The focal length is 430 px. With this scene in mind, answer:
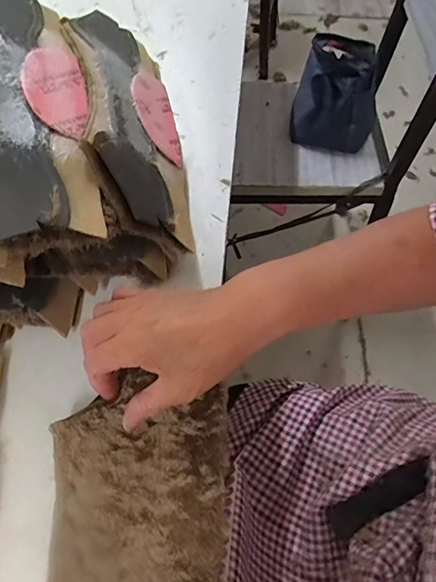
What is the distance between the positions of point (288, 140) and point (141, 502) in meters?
0.846

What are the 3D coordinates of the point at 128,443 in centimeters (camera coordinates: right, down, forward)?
(-6.7, 11.4, 31.9)

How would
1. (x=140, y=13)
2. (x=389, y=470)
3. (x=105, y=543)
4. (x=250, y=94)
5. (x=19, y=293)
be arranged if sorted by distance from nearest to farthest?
(x=105, y=543), (x=19, y=293), (x=389, y=470), (x=140, y=13), (x=250, y=94)

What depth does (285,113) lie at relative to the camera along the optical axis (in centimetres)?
100.1

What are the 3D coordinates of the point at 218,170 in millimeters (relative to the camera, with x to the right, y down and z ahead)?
(0, -140, 492)

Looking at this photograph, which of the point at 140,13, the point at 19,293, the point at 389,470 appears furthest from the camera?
the point at 140,13

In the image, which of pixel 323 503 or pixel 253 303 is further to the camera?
pixel 323 503

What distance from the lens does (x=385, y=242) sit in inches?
12.50

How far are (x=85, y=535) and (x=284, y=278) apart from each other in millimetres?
218

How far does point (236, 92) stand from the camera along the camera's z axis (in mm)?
569

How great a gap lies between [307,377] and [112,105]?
89.4 cm

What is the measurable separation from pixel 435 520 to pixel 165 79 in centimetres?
58.6

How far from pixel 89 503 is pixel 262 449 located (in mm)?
258

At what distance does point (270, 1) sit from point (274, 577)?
170.8 centimetres

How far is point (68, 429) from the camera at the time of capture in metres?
0.316

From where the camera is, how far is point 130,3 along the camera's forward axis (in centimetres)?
70.8

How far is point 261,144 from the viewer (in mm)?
983

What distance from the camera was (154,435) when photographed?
0.323 metres

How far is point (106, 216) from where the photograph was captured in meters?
0.354

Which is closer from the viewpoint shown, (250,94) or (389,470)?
(389,470)

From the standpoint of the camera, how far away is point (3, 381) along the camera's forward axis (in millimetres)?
355

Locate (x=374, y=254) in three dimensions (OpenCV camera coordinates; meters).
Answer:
(0.116, -0.027, 0.314)
